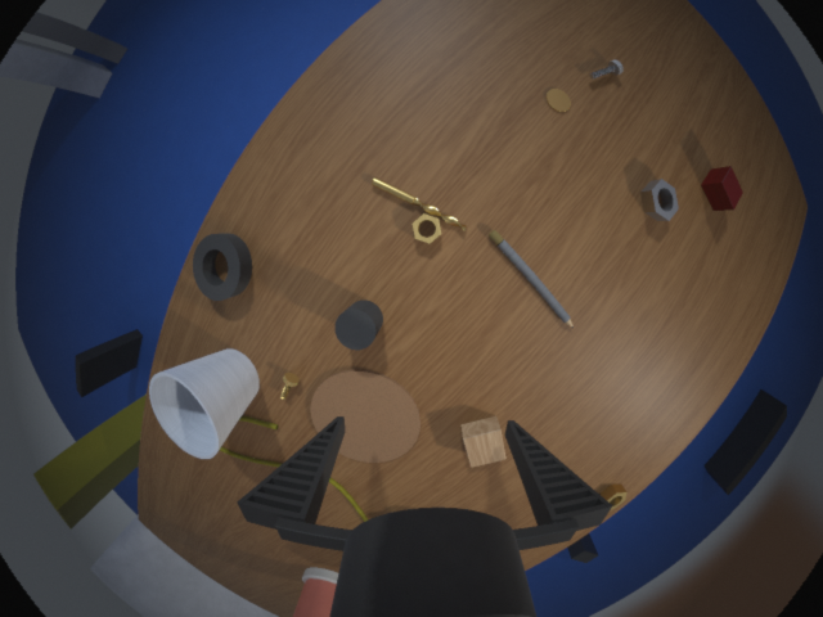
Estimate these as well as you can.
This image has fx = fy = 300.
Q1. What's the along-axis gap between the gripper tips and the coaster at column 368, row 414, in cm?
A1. 6.7 centimeters from the fingertips.

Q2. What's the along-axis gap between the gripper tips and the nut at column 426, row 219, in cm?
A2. 6.1 centimeters from the fingertips.

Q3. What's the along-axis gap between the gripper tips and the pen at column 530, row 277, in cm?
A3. 6.0 centimeters from the fingertips.

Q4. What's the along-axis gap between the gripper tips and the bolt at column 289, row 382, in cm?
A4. 6.1 centimeters from the fingertips.

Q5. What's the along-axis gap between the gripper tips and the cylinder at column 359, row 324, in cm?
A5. 4.1 centimeters from the fingertips.

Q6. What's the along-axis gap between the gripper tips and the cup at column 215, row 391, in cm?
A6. 1.0 centimeters from the fingertips.

